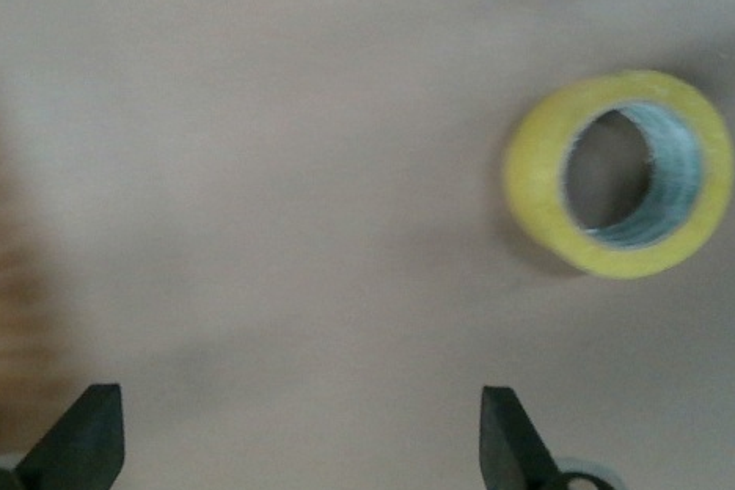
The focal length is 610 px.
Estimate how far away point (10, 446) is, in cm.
38.4
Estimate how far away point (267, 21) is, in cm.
35.7
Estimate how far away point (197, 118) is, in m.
0.363
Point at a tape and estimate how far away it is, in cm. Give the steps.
Position in the image: (677, 215)
Endpoints: (547, 247), (700, 94)
Span in pixels = √((700 - 547)² + (247 - 94)²) = 216 px
Real span ≈ 12.0 cm
Distance from the camera = focal length × real span / span in pixels = 610 × 12.0 / 216 = 33.9 cm
